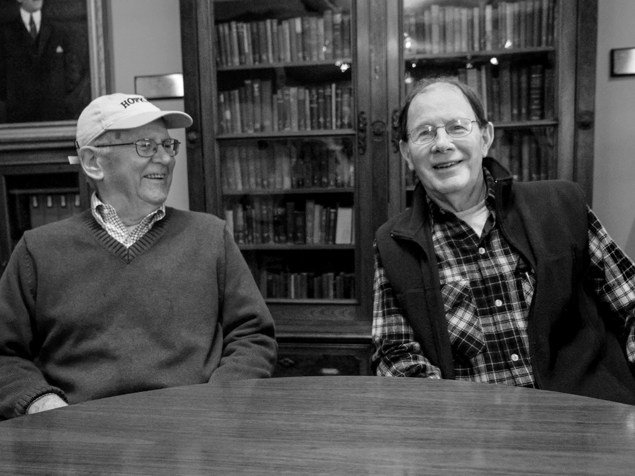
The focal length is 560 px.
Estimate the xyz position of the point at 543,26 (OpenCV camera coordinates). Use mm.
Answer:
(981, -920, 2402)

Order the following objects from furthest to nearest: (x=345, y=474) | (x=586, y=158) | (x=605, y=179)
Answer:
(x=605, y=179)
(x=586, y=158)
(x=345, y=474)

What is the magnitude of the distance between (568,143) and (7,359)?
2174 mm

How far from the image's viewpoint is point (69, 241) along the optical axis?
1.42m

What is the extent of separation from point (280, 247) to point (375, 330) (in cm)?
140

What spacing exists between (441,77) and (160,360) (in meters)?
1.02

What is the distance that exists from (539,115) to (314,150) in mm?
1025

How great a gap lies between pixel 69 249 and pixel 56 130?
191 centimetres

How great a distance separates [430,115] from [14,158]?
7.51 ft

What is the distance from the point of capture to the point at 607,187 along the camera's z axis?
2.75 metres

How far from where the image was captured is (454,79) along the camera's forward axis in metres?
1.46

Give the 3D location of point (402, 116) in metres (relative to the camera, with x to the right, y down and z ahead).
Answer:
(0.23, -0.33, 1.51)

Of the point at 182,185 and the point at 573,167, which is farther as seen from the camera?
the point at 182,185

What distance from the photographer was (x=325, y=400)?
0.89m

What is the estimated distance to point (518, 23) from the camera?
246 centimetres

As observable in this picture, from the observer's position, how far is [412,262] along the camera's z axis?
1.35 m

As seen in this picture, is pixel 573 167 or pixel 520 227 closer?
pixel 520 227

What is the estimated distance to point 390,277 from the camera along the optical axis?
135cm

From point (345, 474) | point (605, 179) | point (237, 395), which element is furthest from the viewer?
point (605, 179)

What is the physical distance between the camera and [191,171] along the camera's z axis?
2569mm

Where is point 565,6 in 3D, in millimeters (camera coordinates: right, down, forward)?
(1025, -955, 2284)

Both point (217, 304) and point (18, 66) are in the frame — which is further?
point (18, 66)

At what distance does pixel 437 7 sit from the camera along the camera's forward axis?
249 centimetres
